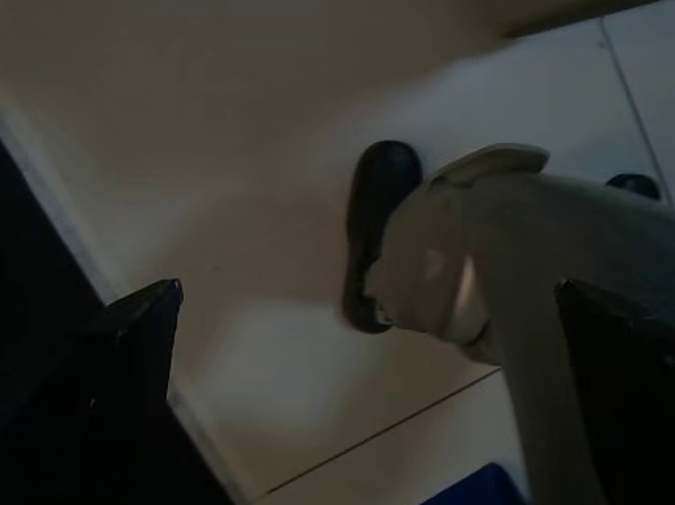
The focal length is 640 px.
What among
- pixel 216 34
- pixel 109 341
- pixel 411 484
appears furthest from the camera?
pixel 411 484

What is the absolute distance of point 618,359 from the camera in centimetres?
9.1

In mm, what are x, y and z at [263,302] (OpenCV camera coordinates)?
(-75, 50, 643)

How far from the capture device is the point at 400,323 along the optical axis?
388 millimetres

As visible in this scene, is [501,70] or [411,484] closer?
[501,70]

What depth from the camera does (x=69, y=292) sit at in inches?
24.52

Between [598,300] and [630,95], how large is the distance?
2.004 feet

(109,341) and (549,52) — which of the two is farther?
(549,52)

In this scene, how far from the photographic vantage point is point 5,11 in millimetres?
562

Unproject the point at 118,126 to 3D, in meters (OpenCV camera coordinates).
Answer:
(-0.206, -0.119, 0.593)

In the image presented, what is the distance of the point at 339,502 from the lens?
2.315ft

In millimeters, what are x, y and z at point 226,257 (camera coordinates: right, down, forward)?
(-110, 5, 629)

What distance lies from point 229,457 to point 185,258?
8.75 inches

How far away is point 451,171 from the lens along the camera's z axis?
0.335 m

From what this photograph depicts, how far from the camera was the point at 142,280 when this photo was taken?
0.627 m

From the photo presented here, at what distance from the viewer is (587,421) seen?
10.0 cm

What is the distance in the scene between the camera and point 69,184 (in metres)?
0.600

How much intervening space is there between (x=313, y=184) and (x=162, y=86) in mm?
169

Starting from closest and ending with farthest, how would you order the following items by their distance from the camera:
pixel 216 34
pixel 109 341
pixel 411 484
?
1. pixel 109 341
2. pixel 216 34
3. pixel 411 484

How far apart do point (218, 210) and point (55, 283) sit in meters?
0.176

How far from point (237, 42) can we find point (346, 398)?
37.7 centimetres

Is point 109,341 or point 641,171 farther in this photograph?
point 641,171

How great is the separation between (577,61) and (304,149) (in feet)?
0.924
